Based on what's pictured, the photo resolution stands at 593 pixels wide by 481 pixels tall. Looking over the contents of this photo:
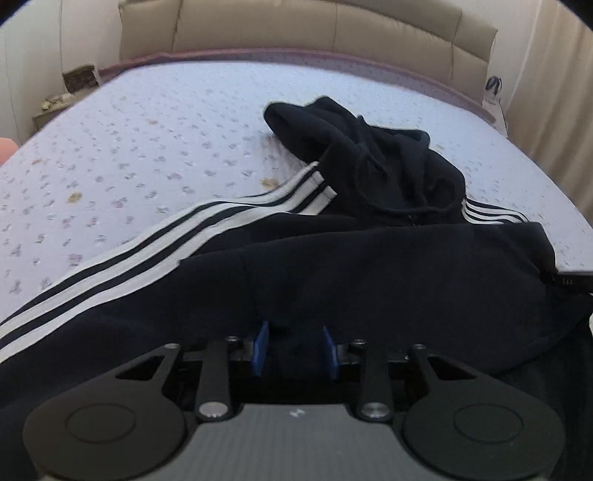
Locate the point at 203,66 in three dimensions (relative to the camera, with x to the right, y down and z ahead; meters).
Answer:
(-0.330, -0.715, 0.757)

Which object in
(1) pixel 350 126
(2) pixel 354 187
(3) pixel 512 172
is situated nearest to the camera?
(2) pixel 354 187

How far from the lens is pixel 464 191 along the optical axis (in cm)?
29.3

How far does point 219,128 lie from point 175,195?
0.187 m

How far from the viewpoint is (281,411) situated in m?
0.061

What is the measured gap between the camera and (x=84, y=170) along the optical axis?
0.267m

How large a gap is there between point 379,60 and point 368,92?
1.472ft

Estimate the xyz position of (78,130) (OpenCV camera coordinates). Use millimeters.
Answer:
(-410, -258, 352)

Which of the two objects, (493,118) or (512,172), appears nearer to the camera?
(512,172)

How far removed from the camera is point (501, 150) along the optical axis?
0.706 metres

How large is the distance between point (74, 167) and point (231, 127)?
0.810ft

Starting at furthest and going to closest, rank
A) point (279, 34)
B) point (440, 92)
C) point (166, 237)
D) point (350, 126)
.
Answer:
point (440, 92) → point (279, 34) → point (350, 126) → point (166, 237)

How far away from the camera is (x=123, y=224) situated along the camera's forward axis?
217 mm

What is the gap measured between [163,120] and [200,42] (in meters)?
0.819

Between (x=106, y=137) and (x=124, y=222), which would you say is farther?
(x=106, y=137)

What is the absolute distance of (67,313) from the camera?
0.132 meters

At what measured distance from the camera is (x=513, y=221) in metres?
0.305

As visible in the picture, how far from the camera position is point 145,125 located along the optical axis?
36.7 centimetres

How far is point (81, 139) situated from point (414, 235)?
20.07 inches

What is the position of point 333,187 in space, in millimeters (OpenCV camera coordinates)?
(37, -78, 263)

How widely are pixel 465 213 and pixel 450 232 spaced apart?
13.5 cm

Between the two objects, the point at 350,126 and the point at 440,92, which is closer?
the point at 350,126

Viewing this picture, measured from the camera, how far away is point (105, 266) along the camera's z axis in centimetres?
16.8
